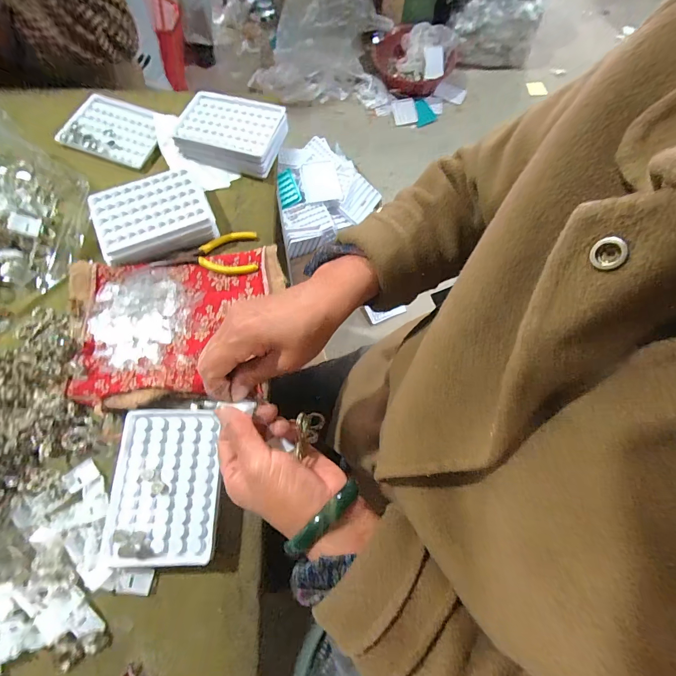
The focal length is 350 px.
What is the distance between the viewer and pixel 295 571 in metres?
0.25

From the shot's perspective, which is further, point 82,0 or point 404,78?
point 404,78

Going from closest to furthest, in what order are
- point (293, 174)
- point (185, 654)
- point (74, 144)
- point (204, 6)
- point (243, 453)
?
point (243, 453) < point (185, 654) < point (74, 144) < point (293, 174) < point (204, 6)

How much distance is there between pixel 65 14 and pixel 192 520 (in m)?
0.75

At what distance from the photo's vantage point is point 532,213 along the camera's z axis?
18.3cm

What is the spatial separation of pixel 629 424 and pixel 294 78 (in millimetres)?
1730

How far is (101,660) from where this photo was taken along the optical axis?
0.29 meters

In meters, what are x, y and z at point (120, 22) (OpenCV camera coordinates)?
(-0.360, -0.522, 0.585)

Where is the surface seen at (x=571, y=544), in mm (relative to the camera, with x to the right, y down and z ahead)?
(100, 88, 152)

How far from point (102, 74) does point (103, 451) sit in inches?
24.75

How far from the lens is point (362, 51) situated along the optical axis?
1593 mm

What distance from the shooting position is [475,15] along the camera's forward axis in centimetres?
143.6

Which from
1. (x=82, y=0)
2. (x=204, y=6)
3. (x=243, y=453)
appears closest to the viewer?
(x=243, y=453)

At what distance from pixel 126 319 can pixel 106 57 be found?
0.52m

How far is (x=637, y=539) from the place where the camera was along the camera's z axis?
0.430ft

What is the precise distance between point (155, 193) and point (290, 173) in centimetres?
55.6

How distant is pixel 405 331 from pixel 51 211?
1.569 feet

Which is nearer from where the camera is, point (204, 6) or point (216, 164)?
point (216, 164)

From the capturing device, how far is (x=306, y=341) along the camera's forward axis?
27.4 centimetres

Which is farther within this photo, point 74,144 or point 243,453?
point 74,144

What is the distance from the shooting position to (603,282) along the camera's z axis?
12.5 cm

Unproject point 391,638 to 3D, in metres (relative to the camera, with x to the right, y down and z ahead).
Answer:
(0.033, 0.183, 0.215)

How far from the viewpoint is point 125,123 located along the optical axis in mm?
493
